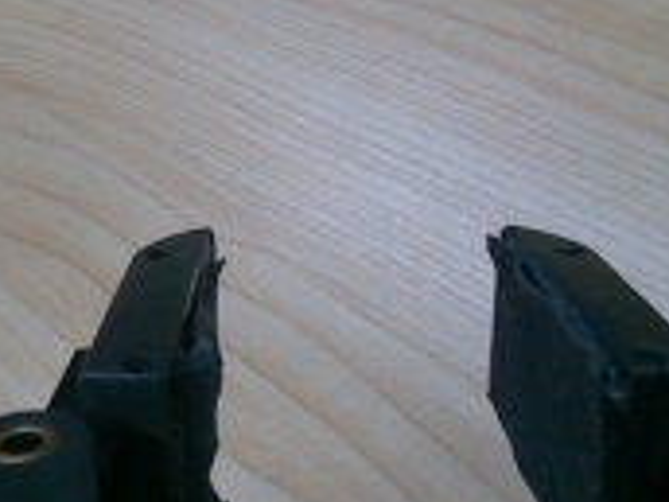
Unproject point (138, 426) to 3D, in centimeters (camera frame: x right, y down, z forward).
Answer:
(-1.7, 1.5, 7.3)

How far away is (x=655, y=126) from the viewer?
0.21m

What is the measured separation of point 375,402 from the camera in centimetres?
18.5

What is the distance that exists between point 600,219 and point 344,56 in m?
0.09

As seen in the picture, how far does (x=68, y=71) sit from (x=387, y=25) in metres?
0.10

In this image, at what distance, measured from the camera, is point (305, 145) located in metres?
0.23

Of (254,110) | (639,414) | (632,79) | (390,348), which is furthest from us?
(254,110)

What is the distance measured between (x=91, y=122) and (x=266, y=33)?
0.06m

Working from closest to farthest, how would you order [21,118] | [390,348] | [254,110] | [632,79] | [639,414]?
[639,414]
[390,348]
[632,79]
[254,110]
[21,118]

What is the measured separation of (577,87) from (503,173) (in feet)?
0.10

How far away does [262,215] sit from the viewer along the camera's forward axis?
0.22m

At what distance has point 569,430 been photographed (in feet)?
0.26

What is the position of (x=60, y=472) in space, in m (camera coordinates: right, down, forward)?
(-0.021, 0.017, 0.065)

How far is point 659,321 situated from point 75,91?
21.8 centimetres

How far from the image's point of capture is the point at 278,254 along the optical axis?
0.689 feet

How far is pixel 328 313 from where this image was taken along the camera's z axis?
0.20 metres

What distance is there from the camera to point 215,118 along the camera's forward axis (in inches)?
9.37

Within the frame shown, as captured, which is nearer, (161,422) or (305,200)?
(161,422)

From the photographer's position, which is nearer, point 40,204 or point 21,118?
point 40,204

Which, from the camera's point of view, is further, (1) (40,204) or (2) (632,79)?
(1) (40,204)

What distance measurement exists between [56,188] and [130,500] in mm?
180

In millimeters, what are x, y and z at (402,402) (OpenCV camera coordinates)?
(14, 33, 184)

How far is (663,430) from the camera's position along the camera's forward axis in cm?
7.3
